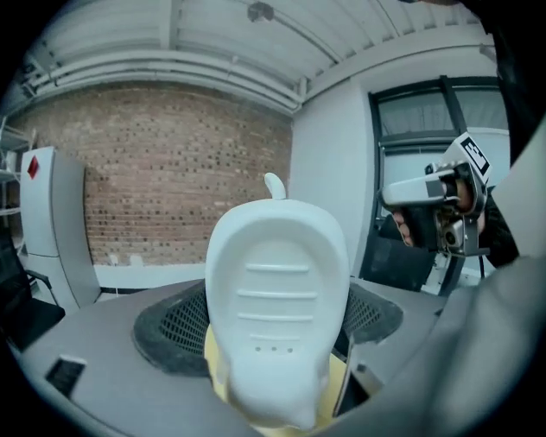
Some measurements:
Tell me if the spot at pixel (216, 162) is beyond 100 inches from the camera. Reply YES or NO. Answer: NO
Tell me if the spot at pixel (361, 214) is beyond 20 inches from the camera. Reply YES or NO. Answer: YES
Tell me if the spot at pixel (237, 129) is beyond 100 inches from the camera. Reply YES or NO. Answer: NO
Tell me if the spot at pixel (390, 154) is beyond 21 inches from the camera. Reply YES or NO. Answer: YES
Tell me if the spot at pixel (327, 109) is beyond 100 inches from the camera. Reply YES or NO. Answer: NO
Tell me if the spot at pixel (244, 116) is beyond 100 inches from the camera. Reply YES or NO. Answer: NO
